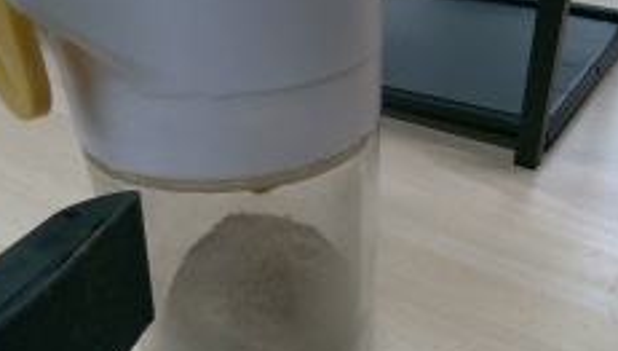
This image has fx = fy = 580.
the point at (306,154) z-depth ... 92 mm
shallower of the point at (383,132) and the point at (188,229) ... the point at (188,229)
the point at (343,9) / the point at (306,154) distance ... 23 mm
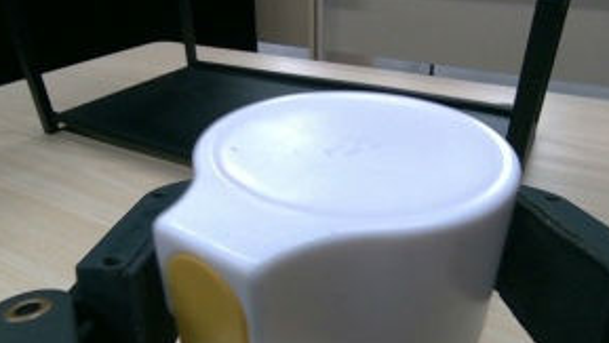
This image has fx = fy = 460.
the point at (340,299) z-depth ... 62 mm
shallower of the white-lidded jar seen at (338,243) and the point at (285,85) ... the white-lidded jar seen at (338,243)
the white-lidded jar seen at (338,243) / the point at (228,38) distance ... 1462 mm
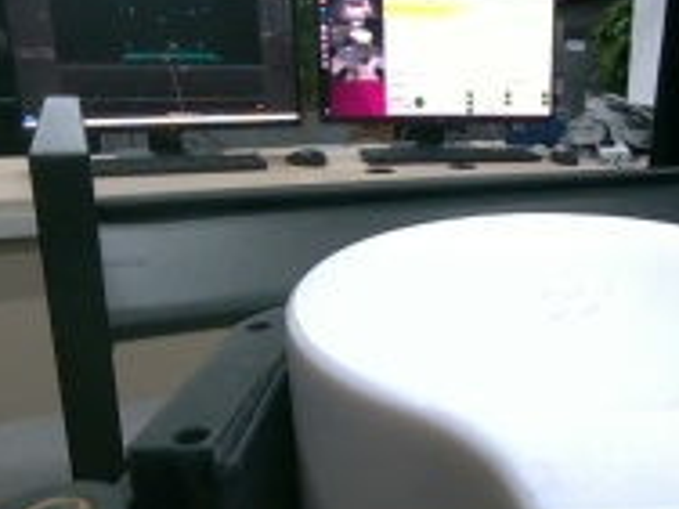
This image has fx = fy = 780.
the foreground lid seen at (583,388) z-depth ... 64 mm
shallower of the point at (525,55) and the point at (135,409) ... the point at (135,409)
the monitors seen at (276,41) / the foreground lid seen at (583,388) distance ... 1978 mm
